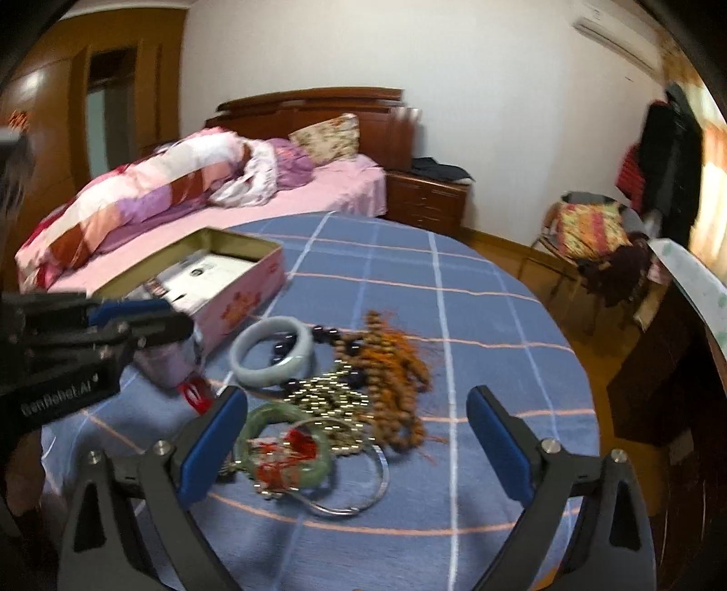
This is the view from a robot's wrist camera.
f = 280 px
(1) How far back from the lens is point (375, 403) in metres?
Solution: 0.184 metres
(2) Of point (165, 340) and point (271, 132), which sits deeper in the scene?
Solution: point (271, 132)
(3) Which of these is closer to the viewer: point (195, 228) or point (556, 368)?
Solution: point (556, 368)
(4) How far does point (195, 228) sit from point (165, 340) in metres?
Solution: 0.885 metres
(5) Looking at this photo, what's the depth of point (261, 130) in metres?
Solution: 1.859 metres
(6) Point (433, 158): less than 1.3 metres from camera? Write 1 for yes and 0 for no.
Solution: 0
